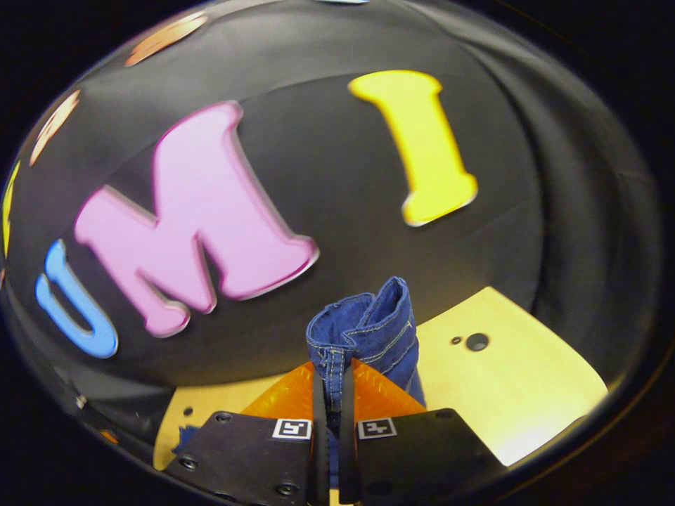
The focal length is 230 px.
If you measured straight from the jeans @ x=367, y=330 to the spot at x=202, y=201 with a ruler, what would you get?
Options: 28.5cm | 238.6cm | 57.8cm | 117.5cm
28.5cm
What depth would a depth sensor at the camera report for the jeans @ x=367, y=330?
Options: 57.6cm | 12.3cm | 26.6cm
12.3cm
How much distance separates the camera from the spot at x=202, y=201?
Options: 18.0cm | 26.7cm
26.7cm
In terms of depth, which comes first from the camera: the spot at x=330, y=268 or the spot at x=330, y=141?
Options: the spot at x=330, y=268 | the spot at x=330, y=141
the spot at x=330, y=141
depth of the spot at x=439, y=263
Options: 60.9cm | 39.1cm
39.1cm
